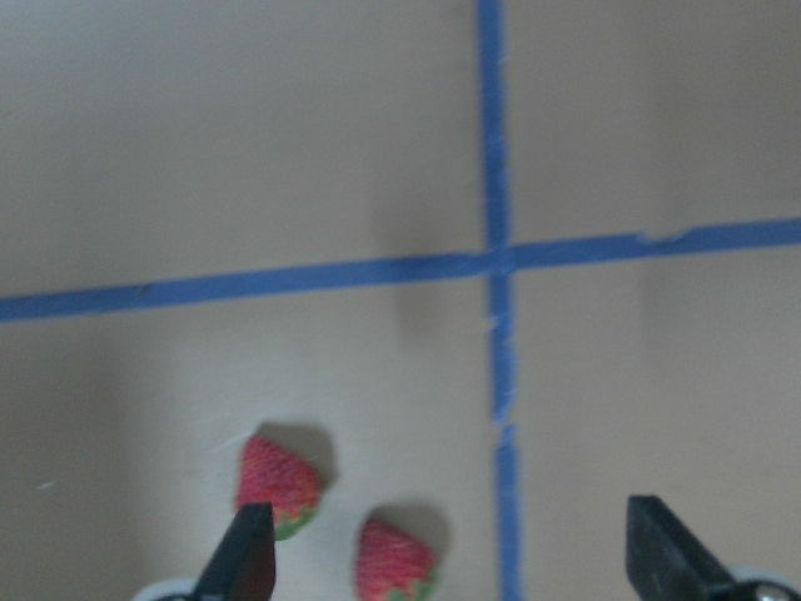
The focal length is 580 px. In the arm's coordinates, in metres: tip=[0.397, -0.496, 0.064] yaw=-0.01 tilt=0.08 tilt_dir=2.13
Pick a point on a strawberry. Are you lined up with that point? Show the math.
Strawberry: at (273, 476)
Spot straight below the gripper: (442, 441)
Offset right in the image ≈ -0.065 m
Offset up in the image ≈ -0.010 m
Image right, in the arm's axes = (cos(yaw), sin(yaw)) = (cos(-0.01), sin(-0.01)) = (1.000, -0.010)
Image up, in the arm's axes = (-sin(yaw), cos(yaw)) = (0.010, 1.000)
Move = offset right · image right + offset up · image up = -0.065 · (1.000, -0.010) + (-0.010) · (0.010, 1.000) = (-0.065, -0.009) m
New position = tip + move = (0.397, -0.496) + (-0.065, -0.009) = (0.332, -0.505) m
Distance to move = √((-0.065)² + (-0.009)²) = 0.066 m
Lined up (within 0.02 m)? 0.066 ≥ 0.02, so no
